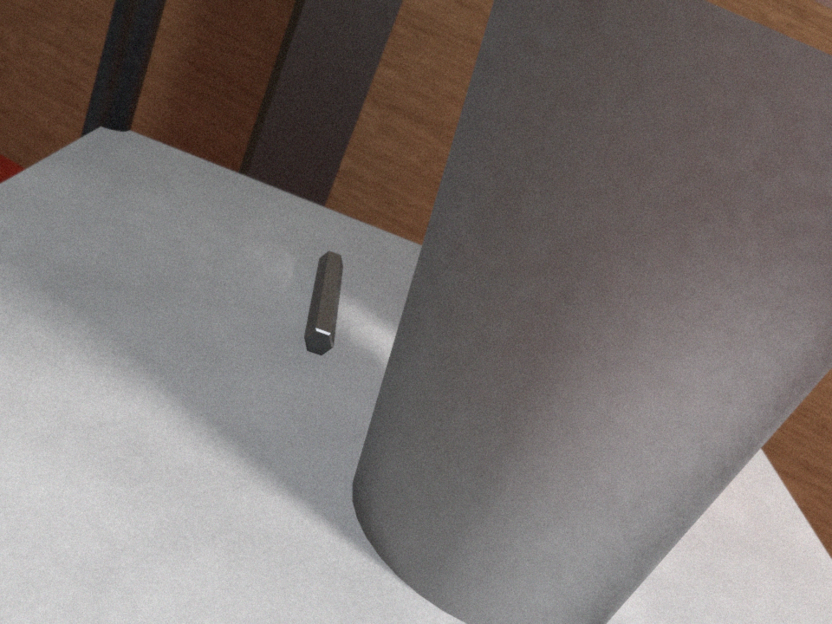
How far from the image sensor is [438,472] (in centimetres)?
14.4

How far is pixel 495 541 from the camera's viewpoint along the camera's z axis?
0.466ft

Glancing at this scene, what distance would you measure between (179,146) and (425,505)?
3.115m

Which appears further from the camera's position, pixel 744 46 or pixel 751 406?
pixel 751 406

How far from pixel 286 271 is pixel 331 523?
0.108 meters

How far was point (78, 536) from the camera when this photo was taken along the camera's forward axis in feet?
0.440

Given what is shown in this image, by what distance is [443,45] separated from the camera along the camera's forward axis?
2663mm

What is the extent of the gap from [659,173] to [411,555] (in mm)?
79

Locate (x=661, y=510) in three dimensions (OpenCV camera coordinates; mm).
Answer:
(39, 32, 139)

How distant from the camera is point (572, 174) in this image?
4.64 inches

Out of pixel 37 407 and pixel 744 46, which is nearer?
pixel 744 46

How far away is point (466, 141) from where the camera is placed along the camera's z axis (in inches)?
5.39

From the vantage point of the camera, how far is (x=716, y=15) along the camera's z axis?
10.3 centimetres

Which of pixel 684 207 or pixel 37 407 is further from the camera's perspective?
pixel 37 407

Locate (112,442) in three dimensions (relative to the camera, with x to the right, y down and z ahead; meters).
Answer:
(-0.054, 0.023, 0.156)

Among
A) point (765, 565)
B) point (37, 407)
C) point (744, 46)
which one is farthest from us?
point (765, 565)

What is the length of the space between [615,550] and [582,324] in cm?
4.3

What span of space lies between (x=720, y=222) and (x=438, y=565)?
0.075 m

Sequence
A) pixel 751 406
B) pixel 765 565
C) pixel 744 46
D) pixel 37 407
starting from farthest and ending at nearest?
1. pixel 765 565
2. pixel 37 407
3. pixel 751 406
4. pixel 744 46

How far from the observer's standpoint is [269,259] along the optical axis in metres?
0.256

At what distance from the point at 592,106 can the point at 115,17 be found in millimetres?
223

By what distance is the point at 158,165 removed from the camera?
28.8cm

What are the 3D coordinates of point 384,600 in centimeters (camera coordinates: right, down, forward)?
(-0.5, 4.9, 14.8)
